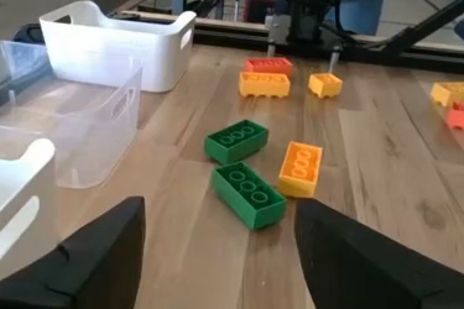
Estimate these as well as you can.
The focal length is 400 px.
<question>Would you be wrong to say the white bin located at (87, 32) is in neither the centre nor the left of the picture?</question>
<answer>yes</answer>
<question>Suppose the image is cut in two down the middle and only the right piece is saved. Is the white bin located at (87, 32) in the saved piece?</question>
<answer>no</answer>
